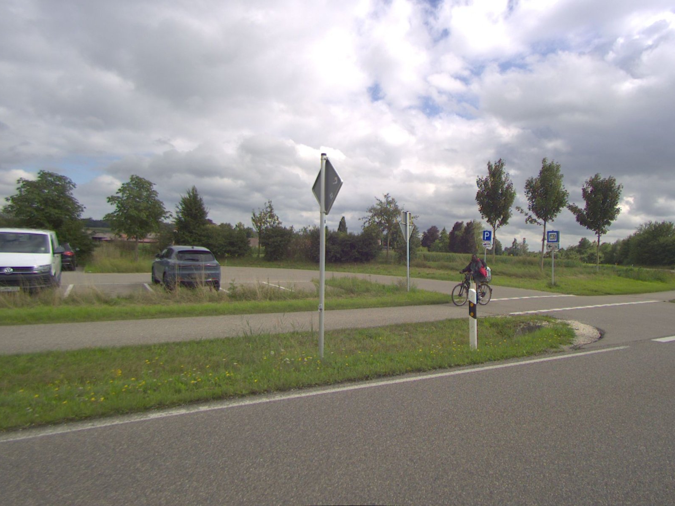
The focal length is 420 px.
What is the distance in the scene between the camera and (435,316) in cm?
1068

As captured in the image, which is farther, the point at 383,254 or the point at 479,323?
the point at 383,254

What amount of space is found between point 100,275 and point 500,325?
16.6 m

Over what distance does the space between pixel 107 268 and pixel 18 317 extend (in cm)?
1445

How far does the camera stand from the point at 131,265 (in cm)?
2315

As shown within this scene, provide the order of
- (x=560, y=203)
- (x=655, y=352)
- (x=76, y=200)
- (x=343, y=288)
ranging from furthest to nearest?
(x=76, y=200)
(x=560, y=203)
(x=343, y=288)
(x=655, y=352)

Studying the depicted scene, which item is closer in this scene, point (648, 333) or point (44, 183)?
point (648, 333)

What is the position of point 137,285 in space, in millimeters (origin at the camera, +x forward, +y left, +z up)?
(15598, 7332, -1144)

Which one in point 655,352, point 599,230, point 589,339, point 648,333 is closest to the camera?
point 655,352

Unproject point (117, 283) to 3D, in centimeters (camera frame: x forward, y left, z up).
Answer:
(1583, 817, -111)

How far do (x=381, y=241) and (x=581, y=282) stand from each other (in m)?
14.5

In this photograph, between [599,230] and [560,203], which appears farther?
[599,230]

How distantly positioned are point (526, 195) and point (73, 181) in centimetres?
2900

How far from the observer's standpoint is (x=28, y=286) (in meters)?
11.6

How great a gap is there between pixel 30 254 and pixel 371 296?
10.1 metres

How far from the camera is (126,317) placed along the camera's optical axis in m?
9.36

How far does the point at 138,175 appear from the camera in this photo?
993 inches

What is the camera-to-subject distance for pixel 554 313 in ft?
37.8

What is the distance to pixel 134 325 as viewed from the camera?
28.3 ft

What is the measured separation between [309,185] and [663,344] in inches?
279

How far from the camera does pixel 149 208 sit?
83.3 ft

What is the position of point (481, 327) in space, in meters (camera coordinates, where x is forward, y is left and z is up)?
(10.12, -3.57, -1.78)

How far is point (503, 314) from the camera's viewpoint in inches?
426
